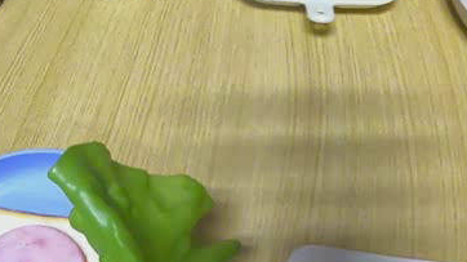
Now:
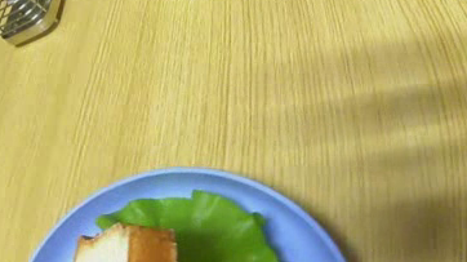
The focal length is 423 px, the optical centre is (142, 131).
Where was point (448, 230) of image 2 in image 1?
[266, 240]
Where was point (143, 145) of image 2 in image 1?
[43, 127]
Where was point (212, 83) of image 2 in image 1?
[110, 87]
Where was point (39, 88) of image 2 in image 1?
out of view
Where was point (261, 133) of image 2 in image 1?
[136, 136]
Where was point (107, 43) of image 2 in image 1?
[35, 34]
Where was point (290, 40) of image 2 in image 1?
[184, 65]
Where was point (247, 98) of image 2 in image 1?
[133, 105]
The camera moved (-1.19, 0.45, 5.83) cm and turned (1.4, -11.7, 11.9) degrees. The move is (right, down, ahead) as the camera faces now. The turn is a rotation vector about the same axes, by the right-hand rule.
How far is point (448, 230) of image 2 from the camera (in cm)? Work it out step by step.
In image 1: (266, 240)
Lens distortion: too large to triangulate
Depth by eye ≈ 16.7 cm
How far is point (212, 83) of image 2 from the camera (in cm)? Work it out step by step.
In image 1: (110, 87)
Lens distortion: too large to triangulate
Depth by eye ≈ 29.6 cm
